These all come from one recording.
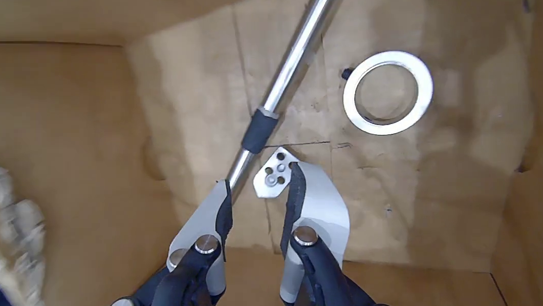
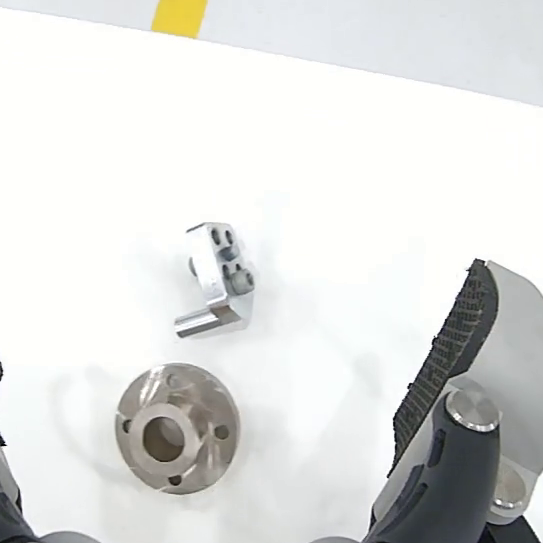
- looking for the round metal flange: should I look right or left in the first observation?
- Right.
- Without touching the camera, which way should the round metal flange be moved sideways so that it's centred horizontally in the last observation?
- Right.
